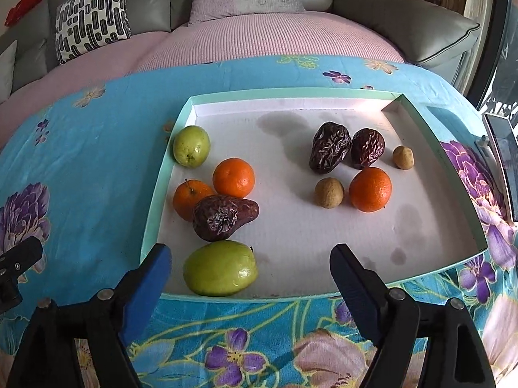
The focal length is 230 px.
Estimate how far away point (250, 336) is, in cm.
13.7
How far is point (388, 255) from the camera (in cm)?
16.2
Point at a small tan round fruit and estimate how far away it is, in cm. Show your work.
Pixel: (329, 191)
Opposite edges: (329, 177), (329, 208)
Size in the image = 208 − 177 = 31 px
Real size ≈ 2.6 cm
Distance = focal length × real size ÷ size in the image = 230 × 2.6 ÷ 31 = 19.3 cm
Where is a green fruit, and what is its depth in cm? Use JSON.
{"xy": [221, 268], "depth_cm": 13.7}
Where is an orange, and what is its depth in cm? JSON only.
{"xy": [371, 186], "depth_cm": 16.6}
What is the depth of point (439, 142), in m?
0.195
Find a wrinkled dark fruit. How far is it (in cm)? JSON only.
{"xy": [219, 215], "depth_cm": 15.7}
